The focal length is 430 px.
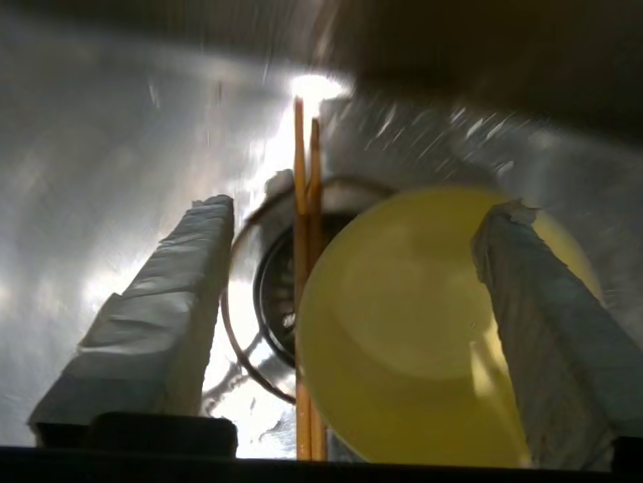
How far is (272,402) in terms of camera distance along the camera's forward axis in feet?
0.716

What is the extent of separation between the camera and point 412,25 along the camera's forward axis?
0.177 meters

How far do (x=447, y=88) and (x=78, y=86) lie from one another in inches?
7.14

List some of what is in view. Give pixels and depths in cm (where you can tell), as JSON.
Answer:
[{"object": "pale-yellow bowl", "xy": [408, 322]}, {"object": "round drain strainer", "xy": [277, 296], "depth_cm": 21.9}, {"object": "brown chopsticks", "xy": [304, 175], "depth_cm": 21.9}]

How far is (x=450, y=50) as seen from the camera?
0.187 m

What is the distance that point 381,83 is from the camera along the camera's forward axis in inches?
8.49

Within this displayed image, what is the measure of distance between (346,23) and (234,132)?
0.075m

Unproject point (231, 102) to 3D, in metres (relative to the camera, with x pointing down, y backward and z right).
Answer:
(-0.070, -0.217, -0.045)

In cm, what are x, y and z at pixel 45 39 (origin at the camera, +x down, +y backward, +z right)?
(-10.0, -21.0, -13.7)

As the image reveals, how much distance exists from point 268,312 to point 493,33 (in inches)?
6.26

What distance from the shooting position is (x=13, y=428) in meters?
0.222

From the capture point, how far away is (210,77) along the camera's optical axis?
8.48 inches

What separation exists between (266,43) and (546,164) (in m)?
0.153

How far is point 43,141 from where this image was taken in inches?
8.27

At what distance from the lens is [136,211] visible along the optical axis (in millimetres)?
216
